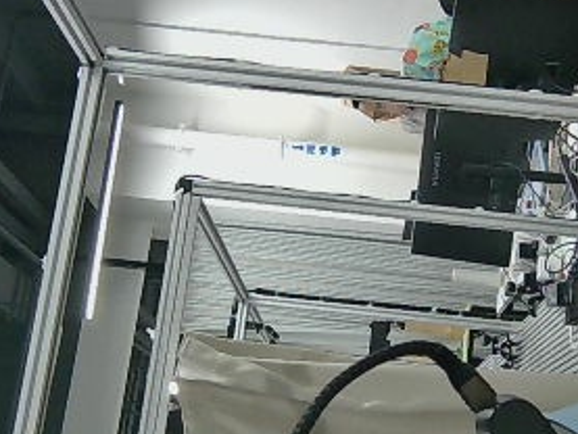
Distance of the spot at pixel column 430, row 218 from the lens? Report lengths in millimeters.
roughly 2048 mm
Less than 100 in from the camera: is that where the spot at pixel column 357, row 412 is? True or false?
true
